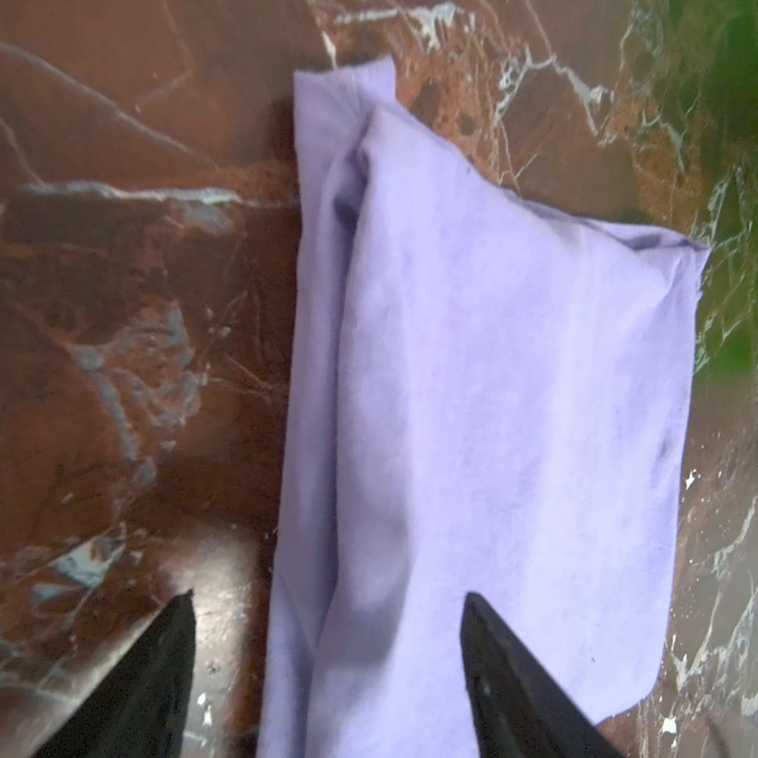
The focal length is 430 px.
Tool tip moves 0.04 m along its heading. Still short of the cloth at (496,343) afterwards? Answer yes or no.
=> Yes.
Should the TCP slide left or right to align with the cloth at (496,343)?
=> Right.
